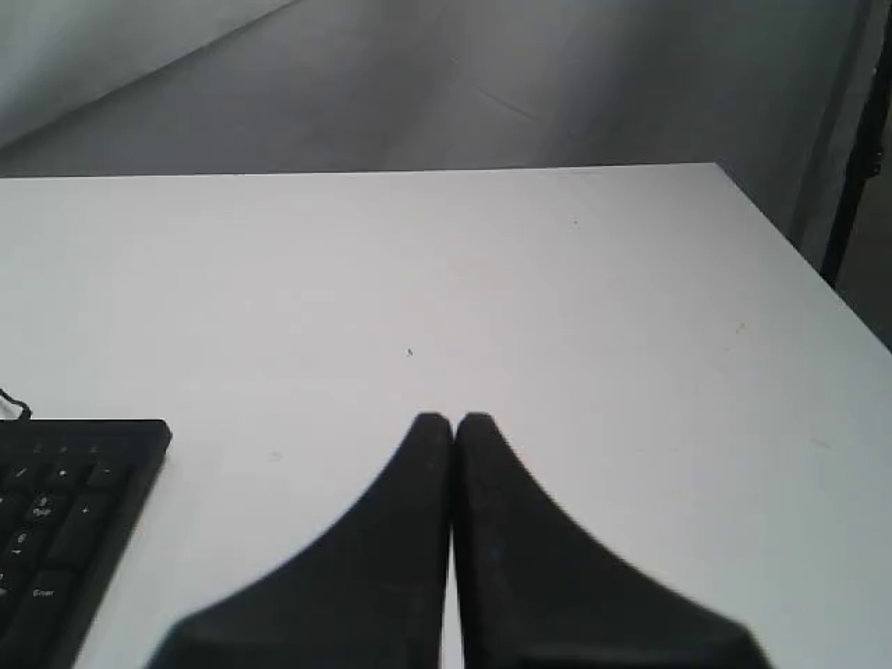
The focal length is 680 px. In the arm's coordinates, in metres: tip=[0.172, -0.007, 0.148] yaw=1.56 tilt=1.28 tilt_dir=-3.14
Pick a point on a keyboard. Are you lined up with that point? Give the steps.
Keyboard: pixel (75, 477)
Where the gripper would land, going straight down: below the image
Error right in the image ≈ -0.165 m
Error up in the image ≈ 0.124 m
Image right, in the arm's axes = (cos(yaw), sin(yaw)) = (cos(1.56), sin(1.56)) = (0.011, 1.000)
Image up, in the arm's axes = (-sin(yaw), cos(yaw)) = (-1.000, 0.011)
Move = error right * image right + error up * image up = -0.165 * (0.011, 1.000) + 0.124 * (-1.000, 0.011) = (-0.126, -0.164) m
Goal = tip + move = (0.172, -0.007) + (-0.126, -0.164) = (0.046, -0.171) m
Length of the move = sqrt((-0.126)^2 + (-0.164)^2) = 0.207 m
Lined up (within 0.02 m)? 0.207 >= 0.02, so no
